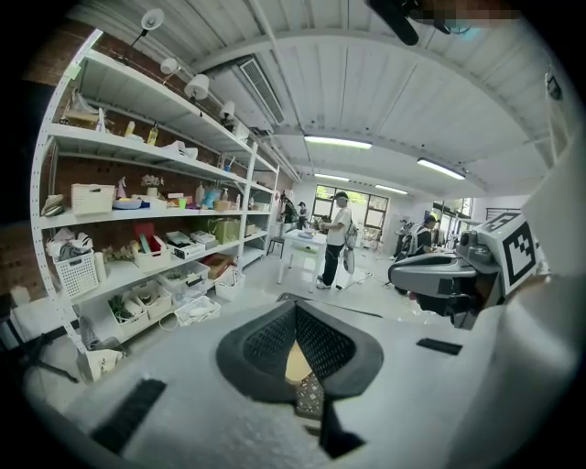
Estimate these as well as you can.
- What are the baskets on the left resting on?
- The baskets on the left are resting on white metal shelves.
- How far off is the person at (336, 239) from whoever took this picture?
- 1.95 metres
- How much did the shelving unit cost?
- The photo can't show how much the shelving unit cost.
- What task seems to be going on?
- Unclear; the gripper isn't clearly handling any object.
